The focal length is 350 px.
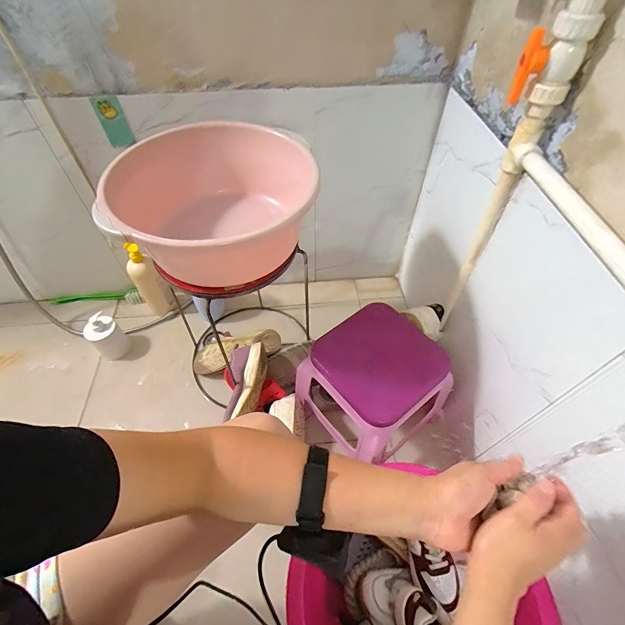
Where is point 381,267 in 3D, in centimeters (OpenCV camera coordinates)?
(22.9, -15.1, 116.0)

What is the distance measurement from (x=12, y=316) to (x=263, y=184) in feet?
2.993

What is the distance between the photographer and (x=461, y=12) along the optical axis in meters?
0.677

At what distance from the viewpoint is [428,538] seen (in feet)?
1.071

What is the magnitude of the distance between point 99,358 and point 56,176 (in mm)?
483

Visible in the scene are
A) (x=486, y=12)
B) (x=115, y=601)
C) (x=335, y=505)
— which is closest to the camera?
(x=335, y=505)

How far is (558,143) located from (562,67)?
3.81 inches

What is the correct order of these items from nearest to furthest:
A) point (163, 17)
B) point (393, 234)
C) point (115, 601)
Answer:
point (115, 601), point (163, 17), point (393, 234)

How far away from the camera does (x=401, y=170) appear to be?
0.903 meters

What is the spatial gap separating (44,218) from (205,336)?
1.677 ft

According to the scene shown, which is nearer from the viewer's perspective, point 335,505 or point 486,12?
point 335,505

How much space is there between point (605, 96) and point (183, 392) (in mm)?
997

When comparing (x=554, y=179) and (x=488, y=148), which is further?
(x=488, y=148)

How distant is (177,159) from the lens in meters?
0.663

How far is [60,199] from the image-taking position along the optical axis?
2.843 ft

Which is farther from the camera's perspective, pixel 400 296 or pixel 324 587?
pixel 400 296

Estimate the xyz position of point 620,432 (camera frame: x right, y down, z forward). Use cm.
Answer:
(24.4, 9.5, 27.5)

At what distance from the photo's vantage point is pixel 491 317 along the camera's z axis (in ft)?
2.259

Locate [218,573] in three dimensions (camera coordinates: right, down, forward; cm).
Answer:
(-17.9, 49.4, 65.7)

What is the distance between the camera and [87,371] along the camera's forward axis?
98.1 cm

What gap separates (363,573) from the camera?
62.2 centimetres

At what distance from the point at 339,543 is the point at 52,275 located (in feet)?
3.637

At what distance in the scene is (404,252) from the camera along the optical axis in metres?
1.110
